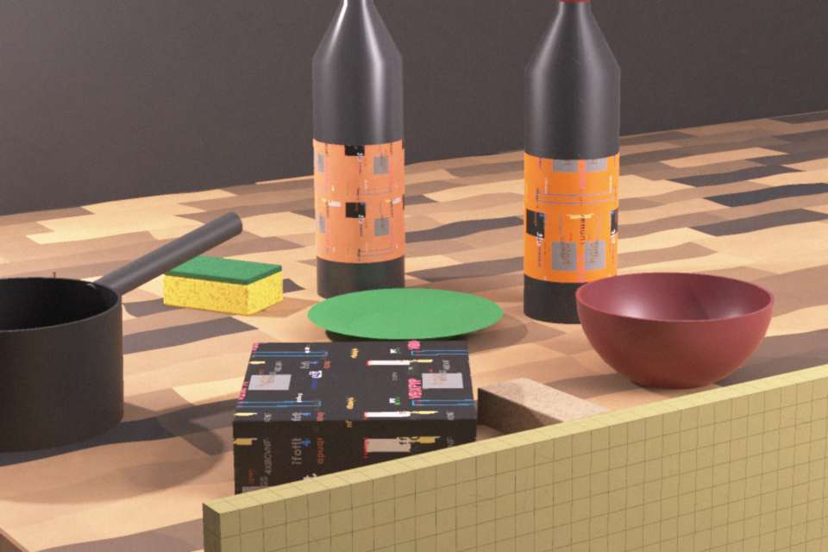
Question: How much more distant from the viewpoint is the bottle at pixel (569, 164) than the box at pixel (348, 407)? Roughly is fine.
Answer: about 39cm

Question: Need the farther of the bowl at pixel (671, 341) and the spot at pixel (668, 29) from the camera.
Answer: the spot at pixel (668, 29)

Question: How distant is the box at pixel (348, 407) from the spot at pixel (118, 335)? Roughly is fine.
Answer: about 24cm

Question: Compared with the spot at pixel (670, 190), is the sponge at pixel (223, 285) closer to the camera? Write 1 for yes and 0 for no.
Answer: 1

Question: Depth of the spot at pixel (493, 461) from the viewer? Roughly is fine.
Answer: about 107cm

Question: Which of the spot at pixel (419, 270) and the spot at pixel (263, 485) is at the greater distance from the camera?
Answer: the spot at pixel (419, 270)

